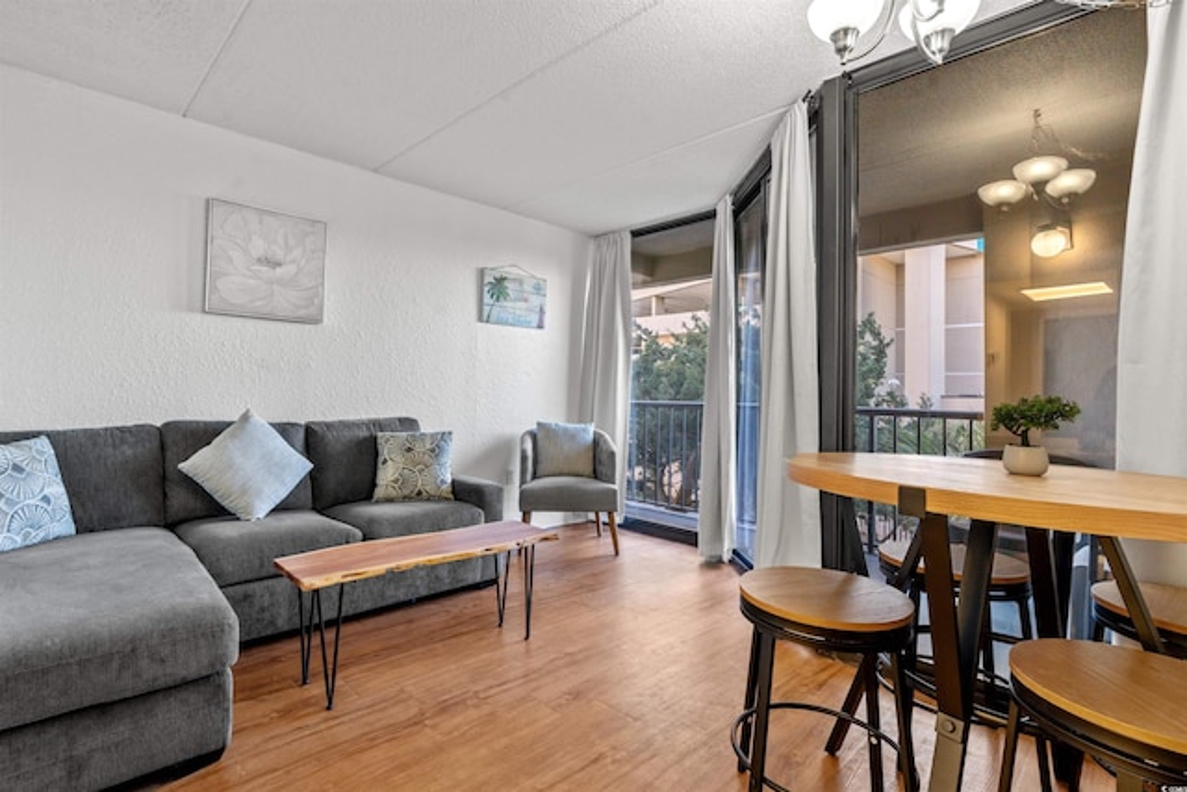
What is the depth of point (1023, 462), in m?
1.31
